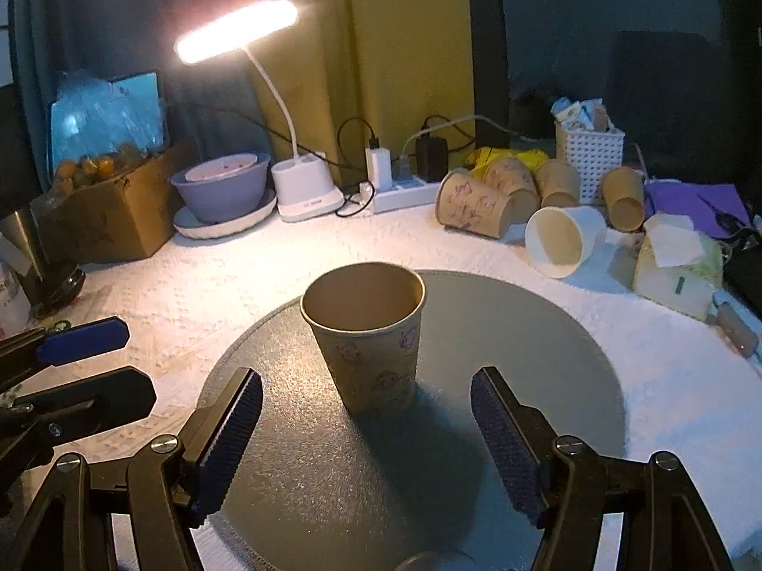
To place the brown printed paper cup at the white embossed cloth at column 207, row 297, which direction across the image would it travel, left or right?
left
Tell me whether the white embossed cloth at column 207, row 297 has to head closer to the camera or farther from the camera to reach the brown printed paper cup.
closer
